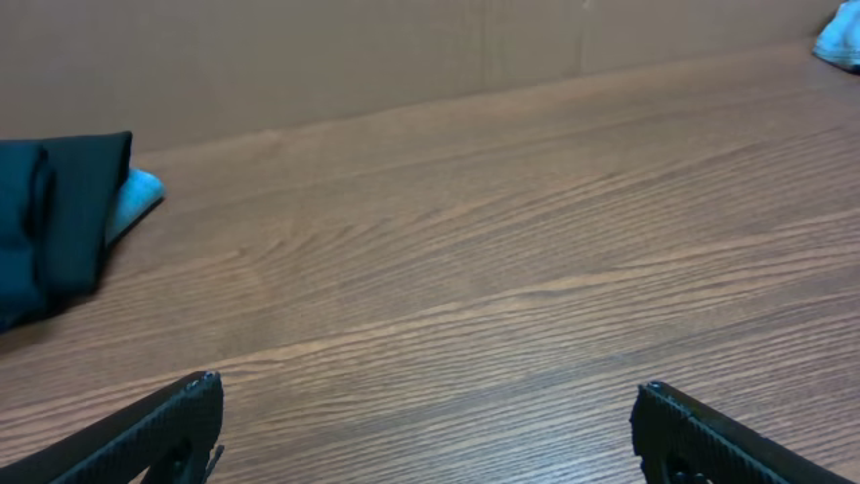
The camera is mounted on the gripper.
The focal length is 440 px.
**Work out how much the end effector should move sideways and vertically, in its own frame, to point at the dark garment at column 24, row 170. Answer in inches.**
Left: 12.3 in, then down: 0.9 in.

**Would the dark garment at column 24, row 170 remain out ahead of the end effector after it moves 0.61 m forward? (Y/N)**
N.

